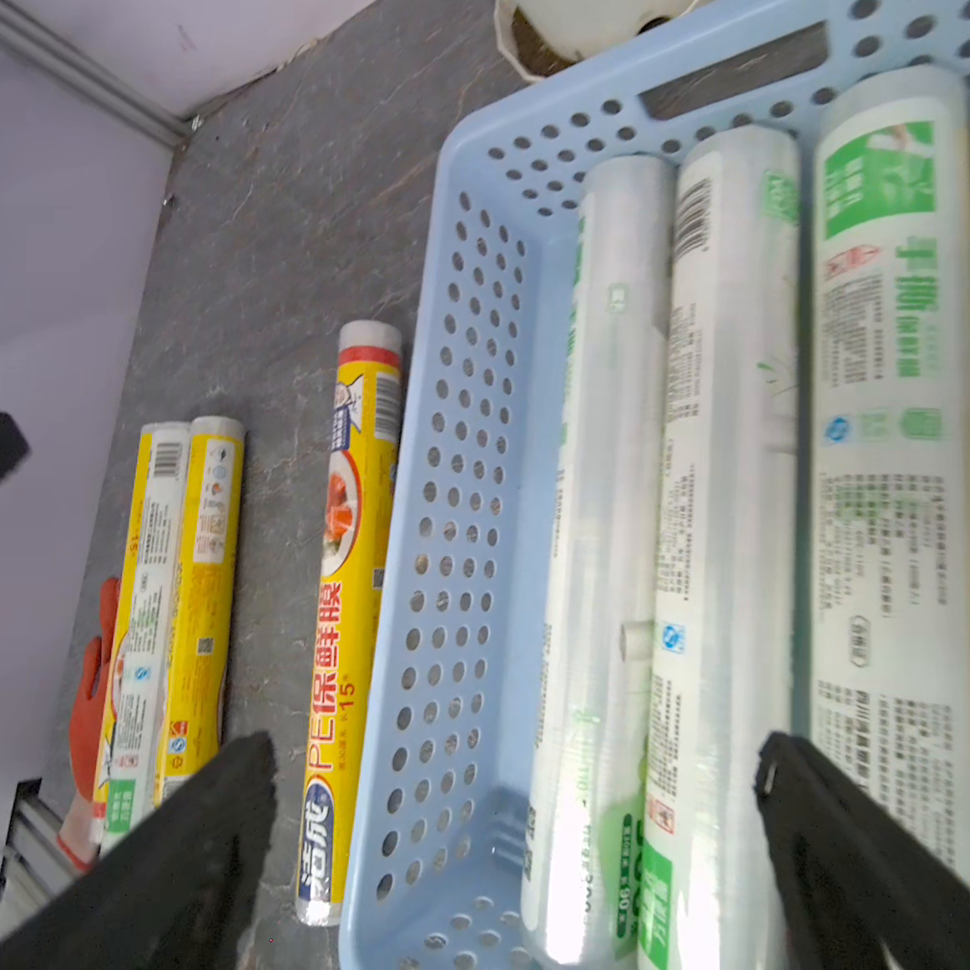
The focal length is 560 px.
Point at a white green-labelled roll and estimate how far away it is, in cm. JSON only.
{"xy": [583, 839], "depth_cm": 20.1}
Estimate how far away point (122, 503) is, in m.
0.58
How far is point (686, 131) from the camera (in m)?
0.24
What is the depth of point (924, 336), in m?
0.17
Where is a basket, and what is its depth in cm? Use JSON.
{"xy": [437, 839], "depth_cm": 24.5}
